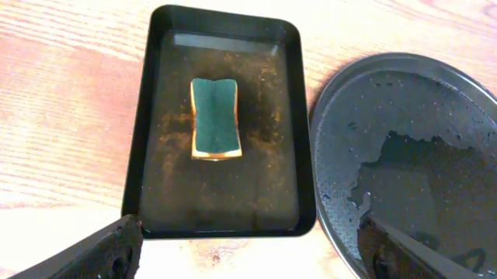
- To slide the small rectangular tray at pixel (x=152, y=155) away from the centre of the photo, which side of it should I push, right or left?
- right
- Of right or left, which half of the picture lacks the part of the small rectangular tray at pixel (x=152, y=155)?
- right
